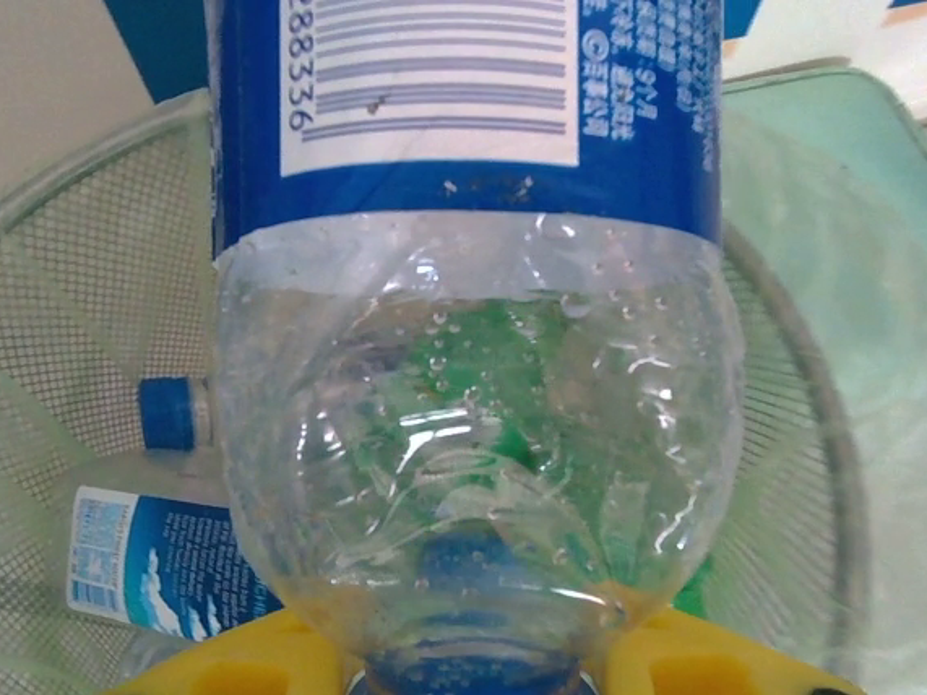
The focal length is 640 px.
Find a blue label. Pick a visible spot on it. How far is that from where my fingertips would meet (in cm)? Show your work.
Where the fingertips would meet: pixel (474, 626), depth ~ 9.4 cm
Blue label: pixel (554, 106), depth ~ 6.5 cm
Ahead = object depth - fingertip depth = 6.5 - 9.4 = -2.9 cm
Right of the fingertips ~ 0.8 cm
Down from the fingertips ~ -6.4 cm
Straight-line distance = sqrt(ahead**2 + right**2 + down**2) = sqrt((-2.9)**2 + 0.8**2 + (-6.4)**2) = 7.1 cm
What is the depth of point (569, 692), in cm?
6.7
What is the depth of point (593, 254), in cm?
6.9
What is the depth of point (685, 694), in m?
0.071
